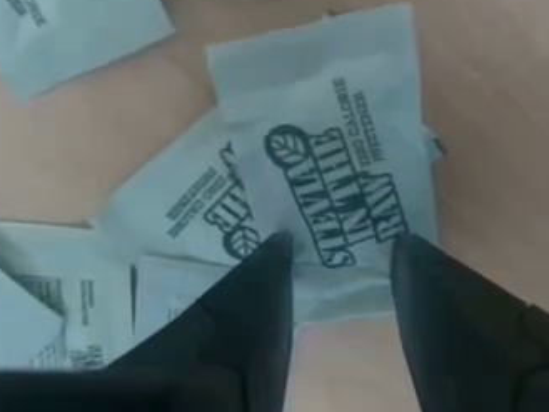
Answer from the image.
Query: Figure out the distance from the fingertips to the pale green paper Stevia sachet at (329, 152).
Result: 2.3 centimeters
